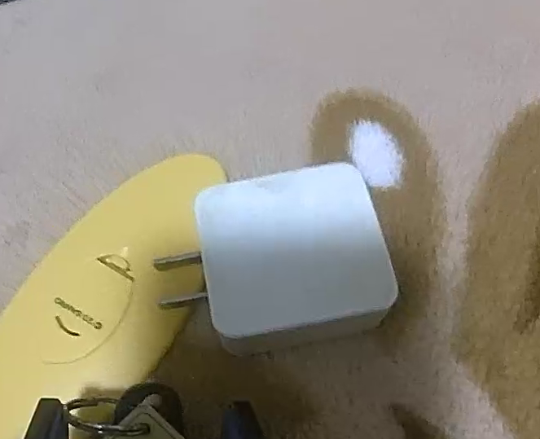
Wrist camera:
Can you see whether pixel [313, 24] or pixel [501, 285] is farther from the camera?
Pixel [313, 24]
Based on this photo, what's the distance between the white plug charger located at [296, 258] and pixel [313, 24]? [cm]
Approx. 13.2 centimeters
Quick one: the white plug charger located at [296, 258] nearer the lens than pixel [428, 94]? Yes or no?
Yes
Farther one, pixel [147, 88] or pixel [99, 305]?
Pixel [147, 88]
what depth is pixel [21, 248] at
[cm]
Approx. 16.7 centimeters
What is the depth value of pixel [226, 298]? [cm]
Approx. 12.8 centimeters
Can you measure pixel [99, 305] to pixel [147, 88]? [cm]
Approx. 10.3 centimeters
